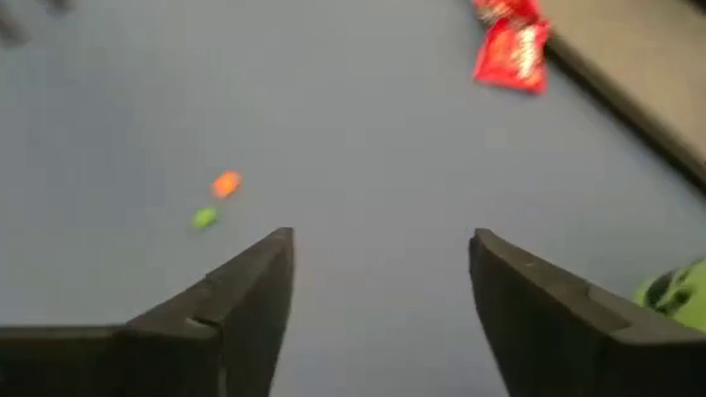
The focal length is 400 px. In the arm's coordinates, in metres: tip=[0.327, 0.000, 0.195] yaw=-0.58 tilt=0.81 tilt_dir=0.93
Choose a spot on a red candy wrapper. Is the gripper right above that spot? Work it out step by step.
Red candy wrapper: pixel (510, 61)
Where the gripper would land: (346, 320)
Offset right in the picture ≈ 0.165 m
Offset up in the picture ≈ 0.248 m
Picture right, in the arm's axes = (cos(yaw), sin(yaw)) = (cos(-0.58), sin(-0.58)) = (0.836, -0.548)
Picture up, in the arm's axes = (-sin(yaw), cos(yaw)) = (0.548, 0.836)
Move = offset right × picture right + offset up × picture up = 0.165 × (0.836, -0.548) + 0.248 × (0.548, 0.836) = (0.274, 0.117) m
Target = tip + move = (0.327, 0.000) + (0.274, 0.117) = (0.601, 0.117) m
Length of the move = √(0.274² + 0.117²) = 0.298 m
Lined up (within 0.02 m)? 0.298 ≥ 0.02, so no
